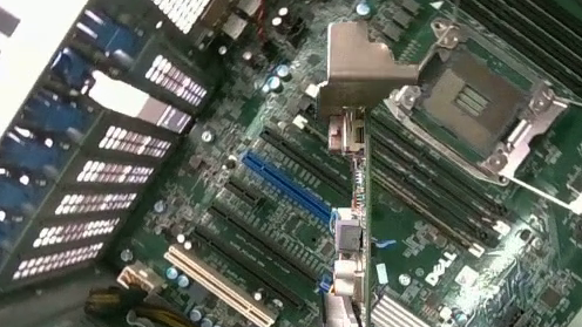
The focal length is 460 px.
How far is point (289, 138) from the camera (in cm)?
31.0
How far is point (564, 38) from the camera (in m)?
0.294
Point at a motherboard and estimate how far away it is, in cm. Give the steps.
Pixel: (495, 240)
Edges: (222, 47), (581, 306)
Size in pixels = √((581 − 222)² + (306 − 47)²) = 443 px
Physical size ≈ 29.3 cm
Distance from the camera = focal length × physical size ÷ size in pixels = 460 × 29.3 ÷ 443 = 30.4 cm
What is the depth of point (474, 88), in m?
0.300
